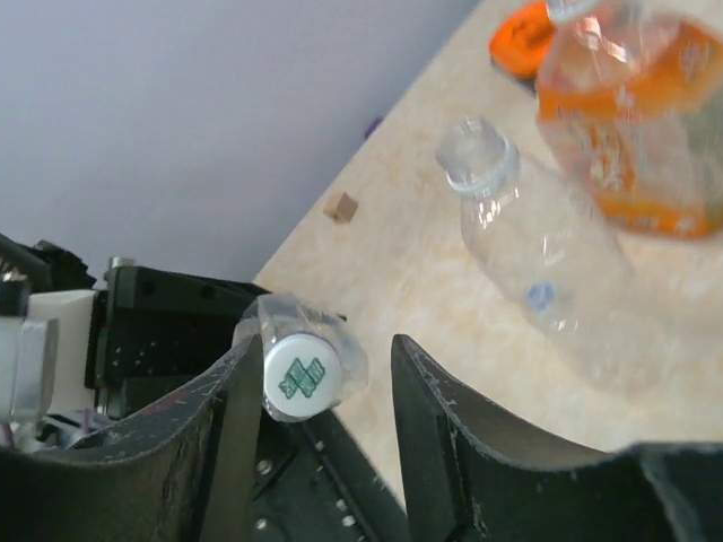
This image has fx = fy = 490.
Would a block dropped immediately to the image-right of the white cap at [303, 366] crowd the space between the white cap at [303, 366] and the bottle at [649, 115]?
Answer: Yes
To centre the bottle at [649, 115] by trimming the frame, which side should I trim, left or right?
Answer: Left
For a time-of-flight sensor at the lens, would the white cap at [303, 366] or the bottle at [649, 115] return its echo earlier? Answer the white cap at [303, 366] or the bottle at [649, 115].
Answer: The white cap
